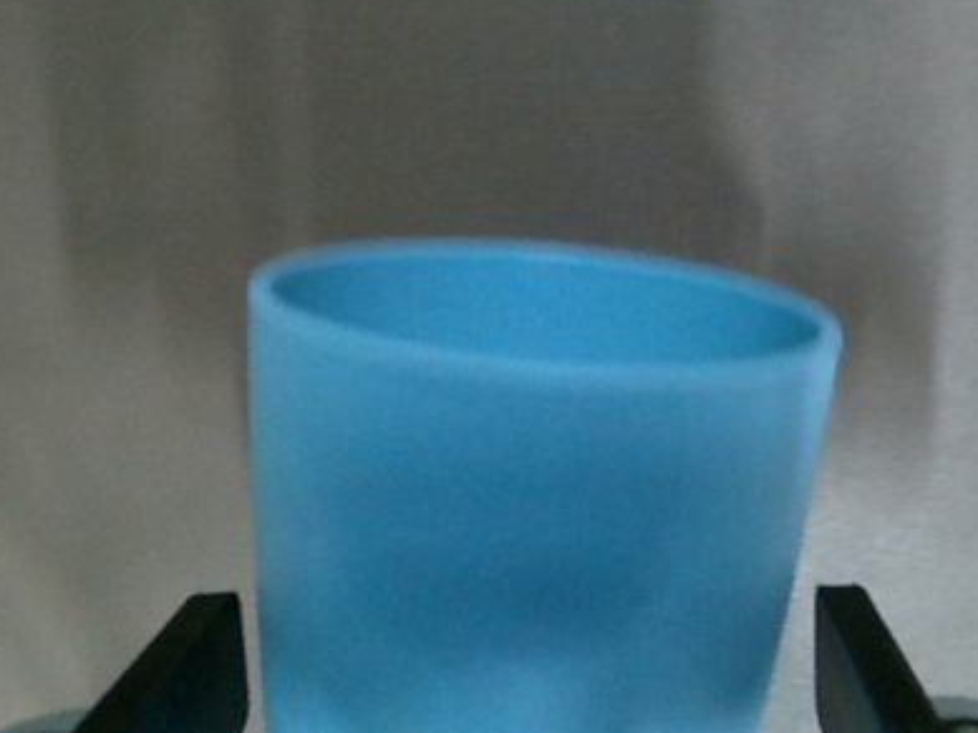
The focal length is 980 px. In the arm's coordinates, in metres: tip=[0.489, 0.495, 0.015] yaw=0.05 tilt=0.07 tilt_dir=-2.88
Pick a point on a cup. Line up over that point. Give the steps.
Cup: pixel (543, 502)
Spot straight below the gripper: (531, 605)
Error right in the picture: about 0.008 m
Error up in the picture: about 0.038 m
Picture right, in the arm's axes = (cos(yaw), sin(yaw)) = (cos(0.05), sin(0.05)) = (0.999, 0.050)
Picture up, in the arm's axes = (-sin(yaw), cos(yaw)) = (-0.050, 0.999)
Move = error right * picture right + error up * picture up = 0.008 * (0.999, 0.050) + 0.038 * (-0.050, 0.999) = (0.006, 0.038) m
Goal = tip + move = (0.489, 0.495) + (0.006, 0.038) = (0.495, 0.533) m
Length of the move = sqrt(0.006^2 + 0.038^2) = 0.038 m
Lined up before the move (within 0.02 m)? 0.038 >= 0.02, so no
